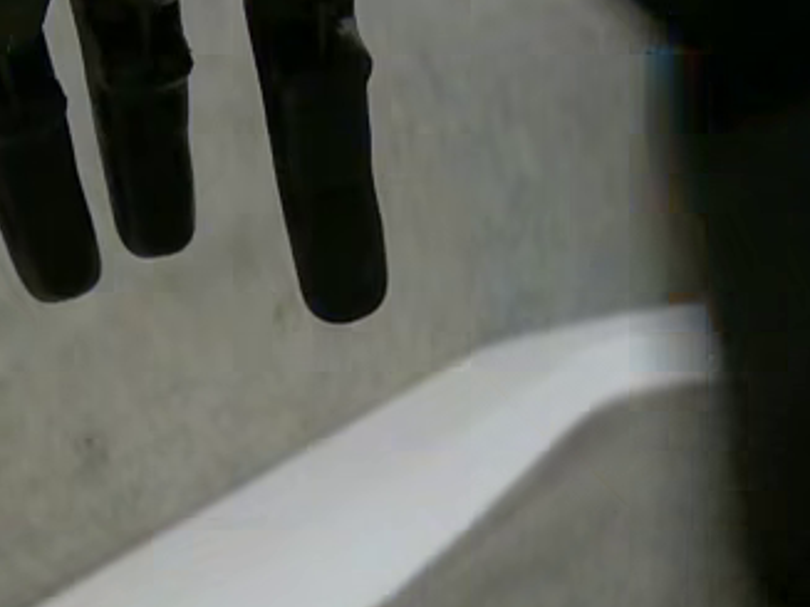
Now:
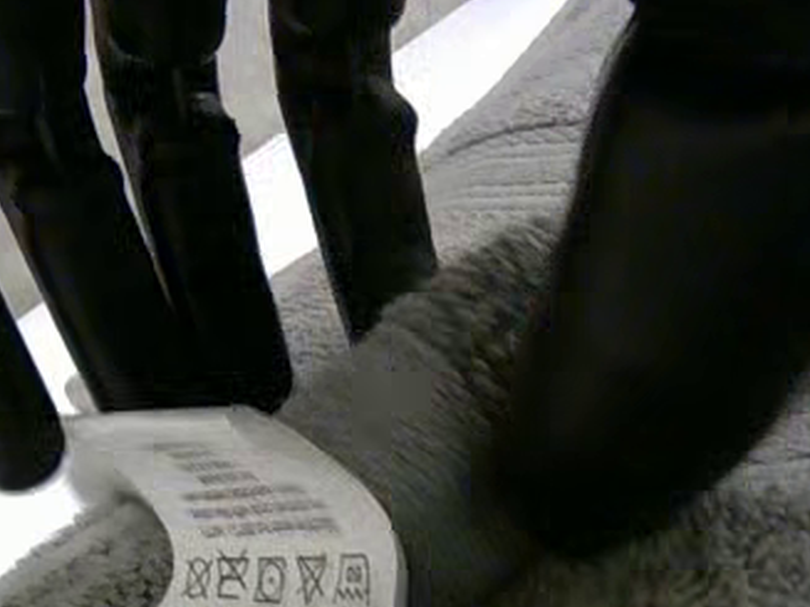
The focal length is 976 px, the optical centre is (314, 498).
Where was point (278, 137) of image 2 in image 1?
[285, 464]
